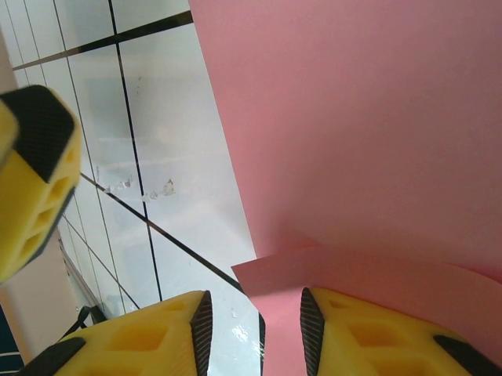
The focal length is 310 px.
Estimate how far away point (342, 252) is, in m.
0.080
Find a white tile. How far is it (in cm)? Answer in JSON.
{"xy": [178, 132], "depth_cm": 13.0}
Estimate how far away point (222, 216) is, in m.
0.122
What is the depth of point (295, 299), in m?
0.097
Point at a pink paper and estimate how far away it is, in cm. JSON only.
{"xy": [452, 297], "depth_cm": 6.2}
